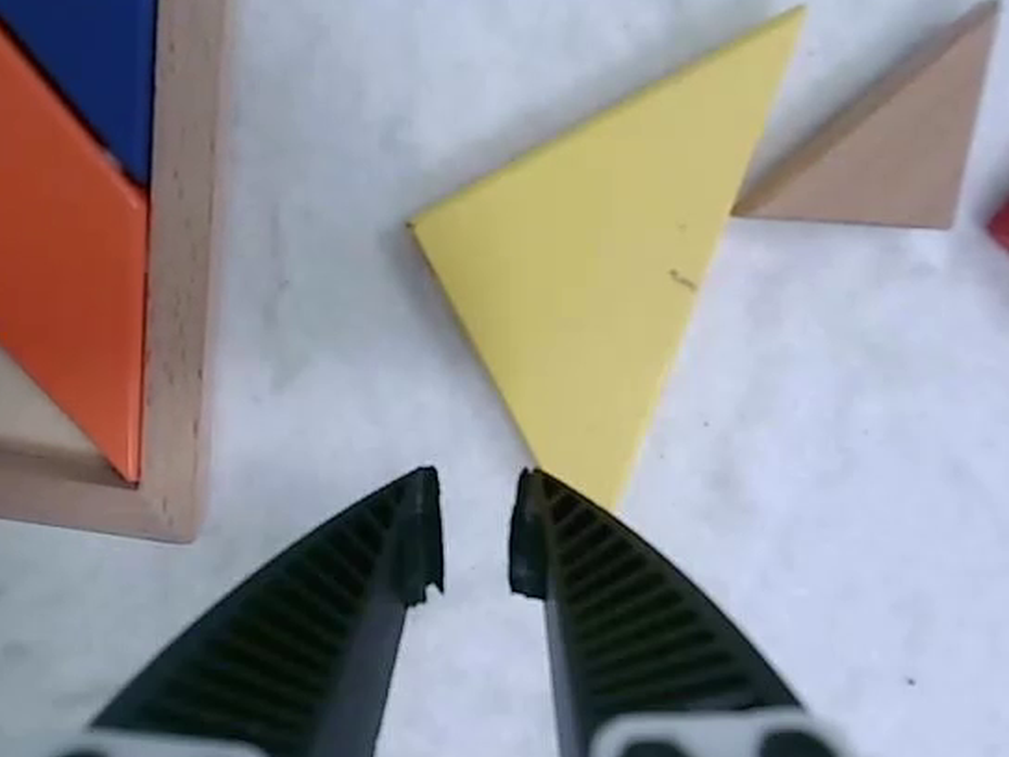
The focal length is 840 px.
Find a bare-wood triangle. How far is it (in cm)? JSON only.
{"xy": [894, 138], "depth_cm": 12.6}
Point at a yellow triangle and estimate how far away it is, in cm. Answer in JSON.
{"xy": [607, 294], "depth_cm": 13.5}
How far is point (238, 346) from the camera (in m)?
0.146
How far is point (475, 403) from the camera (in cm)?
14.7
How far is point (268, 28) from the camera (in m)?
0.131
